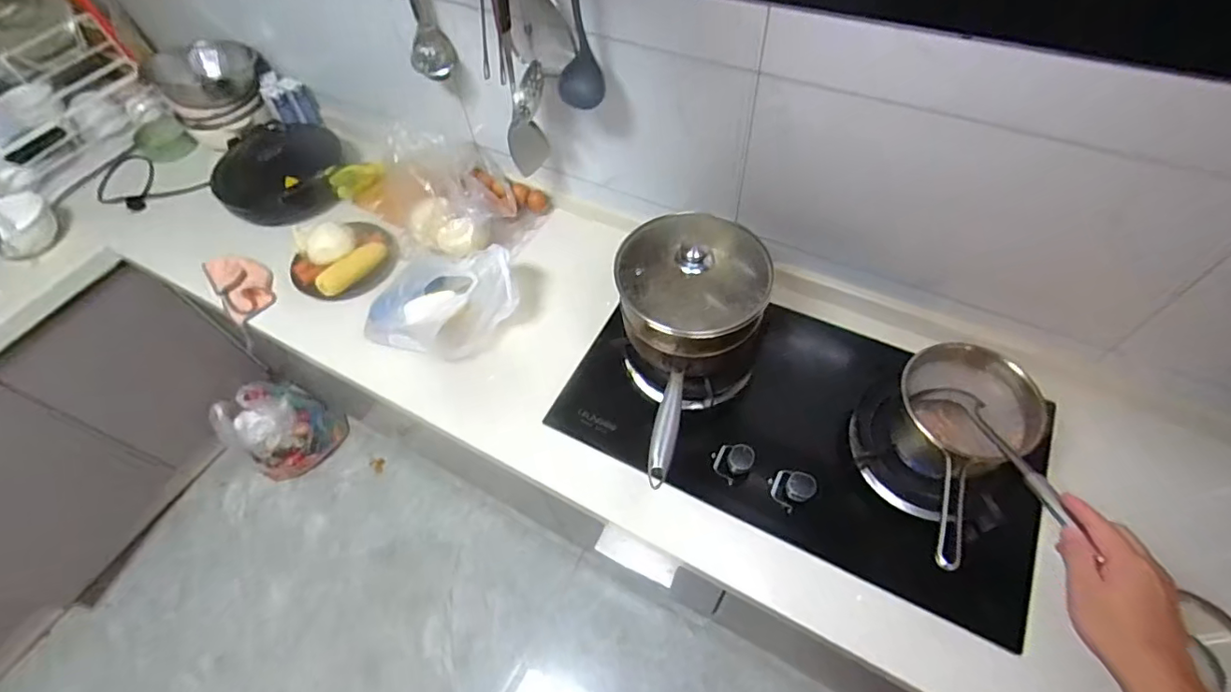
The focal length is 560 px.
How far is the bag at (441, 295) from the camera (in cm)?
103.8
